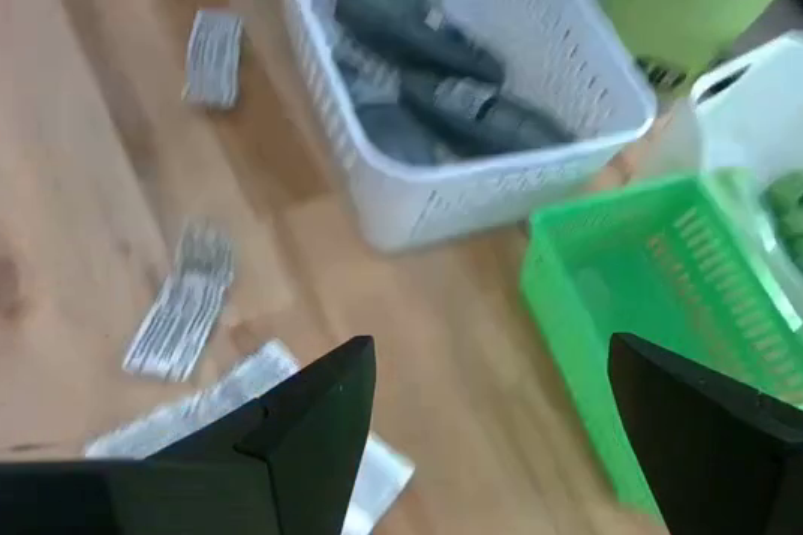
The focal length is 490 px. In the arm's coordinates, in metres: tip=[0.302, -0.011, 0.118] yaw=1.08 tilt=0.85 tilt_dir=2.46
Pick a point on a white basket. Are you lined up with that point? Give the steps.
White basket: pixel (423, 206)
Where the gripper would land if lowered straight down: (416, 432)
Offset right in the image ≈ -0.009 m
Offset up in the image ≈ 0.086 m
Image right, in the arm's axes = (cos(yaw), sin(yaw)) = (cos(1.08), sin(1.08)) = (0.471, 0.882)
Image up, in the arm's axes = (-sin(yaw), cos(yaw)) = (-0.882, 0.471)
Move = offset right × image right + offset up × image up = -0.009 × (0.471, 0.882) + 0.086 × (-0.882, 0.471) = (-0.080, 0.033) m
Goal = tip + move = (0.302, -0.011) + (-0.080, 0.033) = (0.222, 0.022) m
Distance to move = √((-0.080)² + 0.033²) = 0.087 m
Lined up (within 0.02 m)? 0.087 ≥ 0.02, so no
